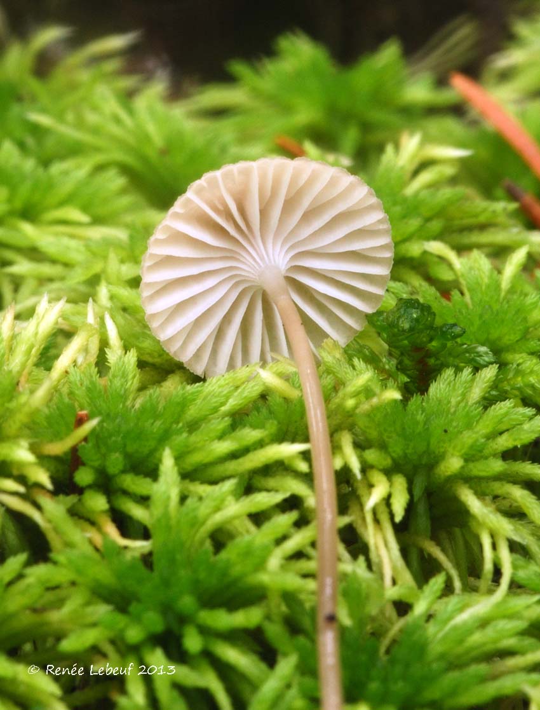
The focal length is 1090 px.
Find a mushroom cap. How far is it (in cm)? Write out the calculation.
Pixel: (260, 238)
Opposite edges: (145, 311), (383, 211)
Size in pixels = sqrt((383 - 145)^2 + (311 - 211)^2) = 258 px
True size ≈ 2.6 cm
Distance from the camera = focal length * true size / size in pixels = 1090 * 2.6 / 258 = 11.0 cm
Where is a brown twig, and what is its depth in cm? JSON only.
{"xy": [75, 449], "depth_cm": 9.9}
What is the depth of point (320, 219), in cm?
10.6
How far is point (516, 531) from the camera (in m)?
0.100
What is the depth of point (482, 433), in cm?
10.1
